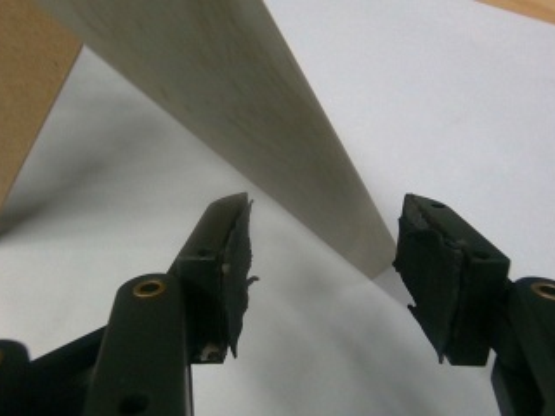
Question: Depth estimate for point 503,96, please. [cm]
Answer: 22.7 cm

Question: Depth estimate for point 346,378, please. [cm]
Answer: 14.5 cm

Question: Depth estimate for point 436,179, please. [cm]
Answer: 19.6 cm

